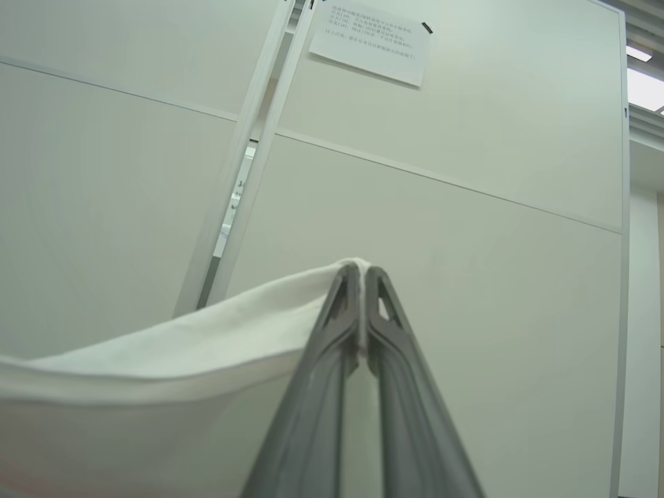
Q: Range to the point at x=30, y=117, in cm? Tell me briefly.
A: About 78.4 cm.
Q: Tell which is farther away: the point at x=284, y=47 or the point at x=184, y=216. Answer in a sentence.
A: The point at x=284, y=47 is the more distant one.
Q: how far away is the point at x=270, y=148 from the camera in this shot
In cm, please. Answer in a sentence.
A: It's 81.7 cm away.
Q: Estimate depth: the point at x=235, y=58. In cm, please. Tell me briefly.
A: 86.4 cm, roughly.
